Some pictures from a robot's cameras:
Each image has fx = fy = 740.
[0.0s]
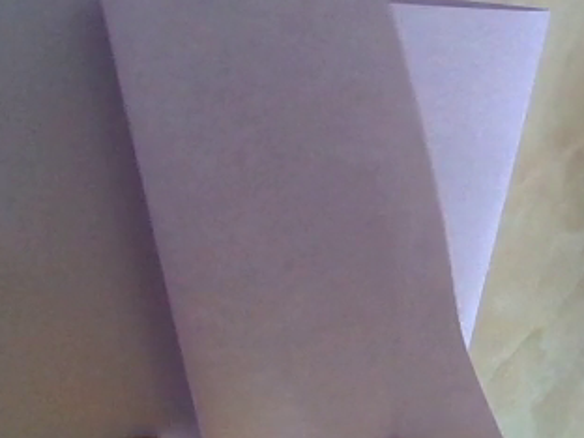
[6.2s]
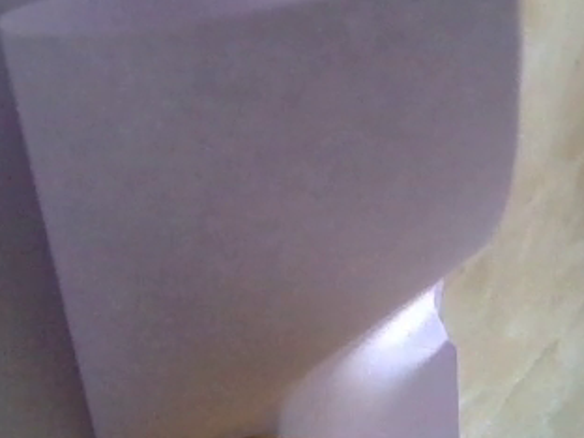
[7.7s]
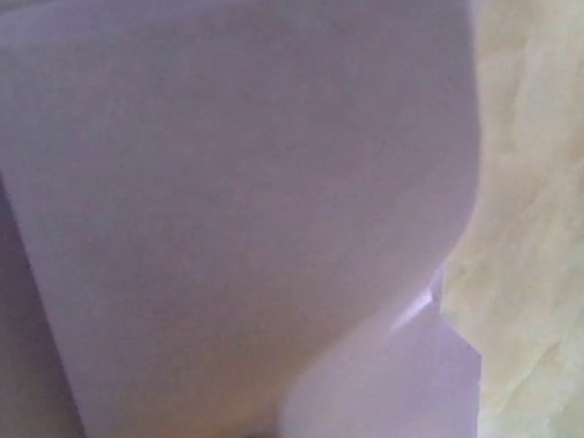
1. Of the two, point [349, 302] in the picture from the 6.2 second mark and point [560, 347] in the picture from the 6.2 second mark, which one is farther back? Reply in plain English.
When point [349, 302] in the picture from the 6.2 second mark and point [560, 347] in the picture from the 6.2 second mark are compared by camera distance, the farther is point [560, 347] in the picture from the 6.2 second mark.
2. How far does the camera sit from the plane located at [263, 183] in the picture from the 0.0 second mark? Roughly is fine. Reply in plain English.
The distance from the camera to the plane located at [263, 183] in the picture from the 0.0 second mark is 8 centimeters.
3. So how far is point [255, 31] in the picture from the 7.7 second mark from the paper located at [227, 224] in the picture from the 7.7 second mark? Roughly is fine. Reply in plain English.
Going straight from point [255, 31] in the picture from the 7.7 second mark to the paper located at [227, 224] in the picture from the 7.7 second mark covers 2 centimeters.
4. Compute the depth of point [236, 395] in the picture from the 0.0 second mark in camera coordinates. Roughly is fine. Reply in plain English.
The camera sees point [236, 395] in the picture from the 0.0 second mark at a depth of 8 centimeters.
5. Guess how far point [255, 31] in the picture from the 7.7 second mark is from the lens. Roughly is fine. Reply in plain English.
Measured from the camera, point [255, 31] in the picture from the 7.7 second mark is 7 centimeters away.
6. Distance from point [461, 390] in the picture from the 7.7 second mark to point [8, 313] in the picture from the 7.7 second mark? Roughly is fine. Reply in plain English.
Measured point to point, point [8, 313] in the picture from the 7.7 second mark and point [461, 390] in the picture from the 7.7 second mark are 9 centimeters apart.
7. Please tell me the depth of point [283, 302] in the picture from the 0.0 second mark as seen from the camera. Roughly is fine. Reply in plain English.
The camera's distance to point [283, 302] in the picture from the 0.0 second mark comes out to 8 centimeters.
